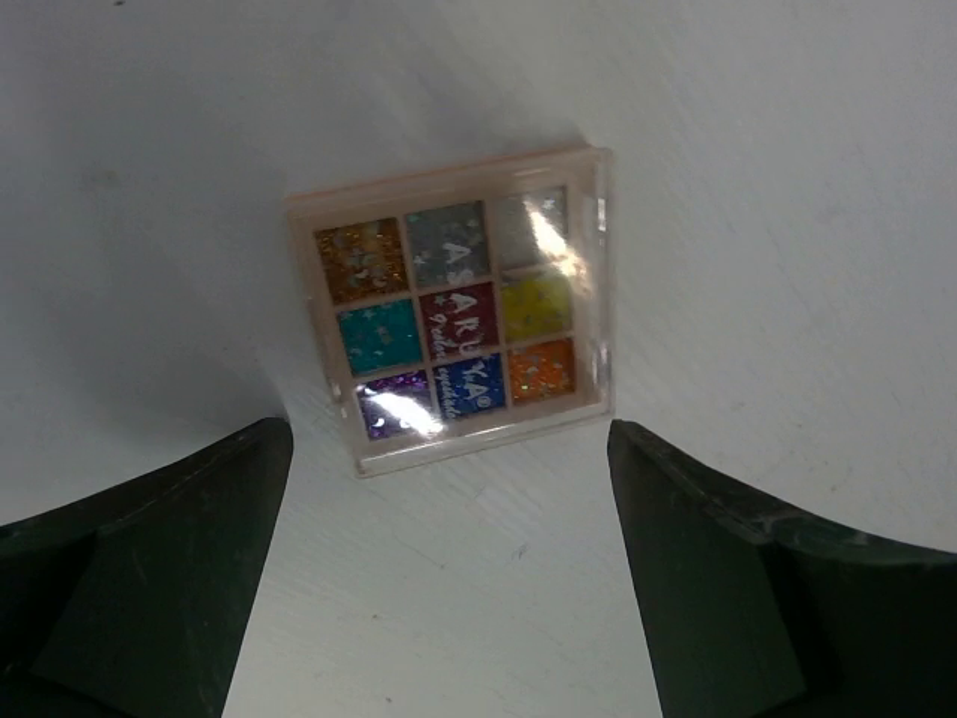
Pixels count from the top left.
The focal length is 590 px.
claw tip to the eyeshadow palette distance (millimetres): 38
